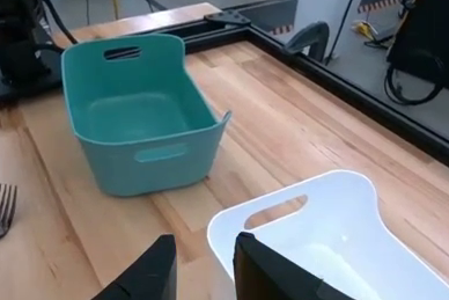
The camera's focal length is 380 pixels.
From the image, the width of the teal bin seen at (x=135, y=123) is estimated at 15.1cm.
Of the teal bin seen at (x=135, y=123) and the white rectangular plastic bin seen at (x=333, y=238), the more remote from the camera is the teal bin.
